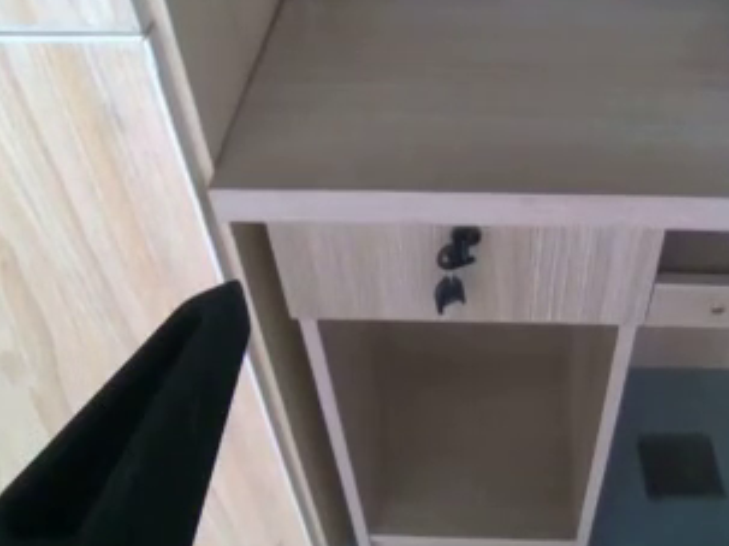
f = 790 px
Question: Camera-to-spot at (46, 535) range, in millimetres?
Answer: 88

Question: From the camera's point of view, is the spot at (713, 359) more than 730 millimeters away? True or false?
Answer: true

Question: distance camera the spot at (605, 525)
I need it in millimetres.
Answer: 1079

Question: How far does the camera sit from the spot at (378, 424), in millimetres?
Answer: 1034

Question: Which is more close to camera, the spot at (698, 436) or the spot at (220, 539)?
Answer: spot at (220, 539)

